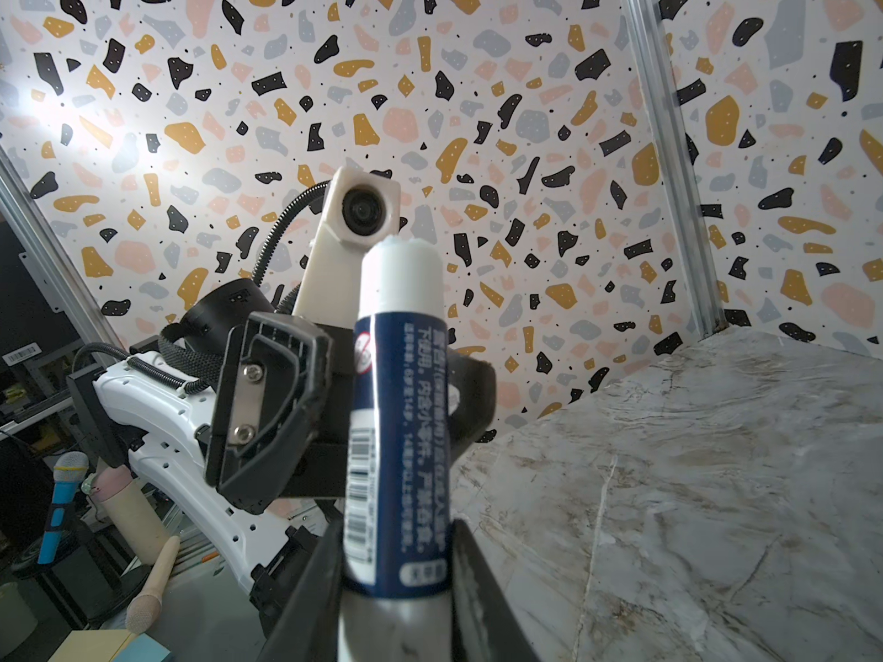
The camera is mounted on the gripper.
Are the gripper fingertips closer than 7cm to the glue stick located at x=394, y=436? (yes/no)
Yes.
